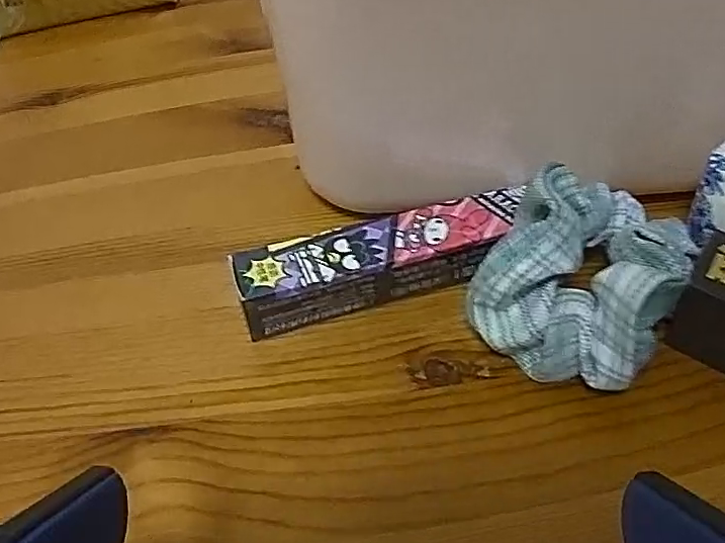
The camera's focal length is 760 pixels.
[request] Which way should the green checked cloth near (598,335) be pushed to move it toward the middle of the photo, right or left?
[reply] left
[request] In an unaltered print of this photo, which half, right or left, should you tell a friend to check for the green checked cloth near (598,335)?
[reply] right
